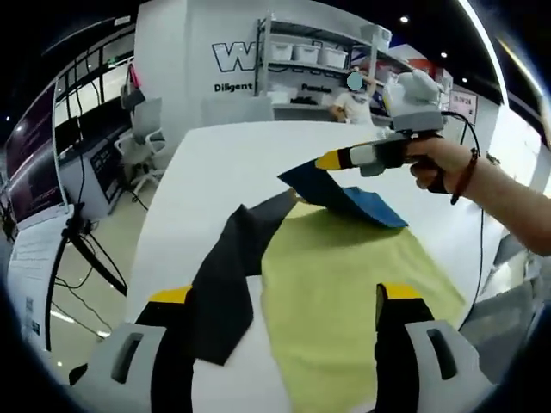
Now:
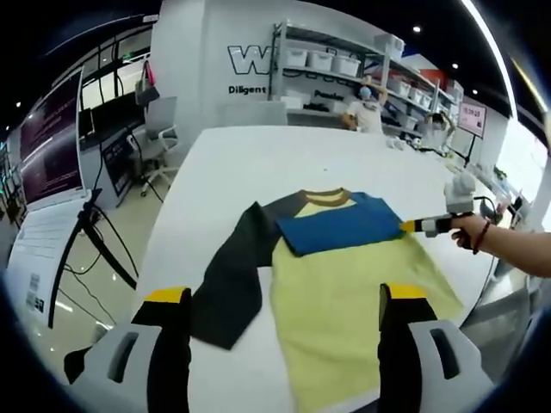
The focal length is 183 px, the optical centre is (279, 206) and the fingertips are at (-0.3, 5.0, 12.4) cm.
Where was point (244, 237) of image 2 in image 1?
[231, 244]
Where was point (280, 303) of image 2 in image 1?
[272, 313]
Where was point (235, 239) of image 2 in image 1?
[222, 246]
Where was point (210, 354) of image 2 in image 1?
[205, 369]
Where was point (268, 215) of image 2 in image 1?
[255, 218]
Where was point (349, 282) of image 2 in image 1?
[345, 285]
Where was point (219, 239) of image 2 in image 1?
[206, 247]
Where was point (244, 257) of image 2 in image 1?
[233, 265]
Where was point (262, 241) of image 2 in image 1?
[250, 247]
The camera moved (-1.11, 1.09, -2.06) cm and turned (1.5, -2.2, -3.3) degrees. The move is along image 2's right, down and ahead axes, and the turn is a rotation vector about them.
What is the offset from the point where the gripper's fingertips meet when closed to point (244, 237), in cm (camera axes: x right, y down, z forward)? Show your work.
Same point in image 1: (231, 244)
Lens distortion: small
Without the rotation = (231, 244) rotated by (-1.5, 2.2, 3.3) degrees = (236, 246)
Disparity in y = 246 − 237 = 9 px, too small to triangulate
Depth by eye ≈ 32.0 cm
Right of the camera ≈ -6.4 cm
Down from the camera ≈ 5.6 cm
From the fingertips = (right, down, depth) − fingertips = (-6.4, 5.6, 32.0) − (-0.3, 5.0, 12.4) = (-6.1, 0.6, 19.6) cm
Is that point where the fingertips would close? no
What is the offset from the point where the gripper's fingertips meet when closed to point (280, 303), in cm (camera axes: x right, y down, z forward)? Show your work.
Same point in image 1: (272, 313)
Lens distortion: too large to triangulate
Depth by eye ≈ 23.7 cm
Right of the camera ≈ 0.1 cm
Down from the camera ≈ 14.0 cm
From the fingertips = (right, down, depth) − fingertips = (0.1, 14.0, 23.7) − (-0.3, 5.0, 12.4) = (0.4, 9.0, 11.3) cm
Is that point where the fingertips would close? no
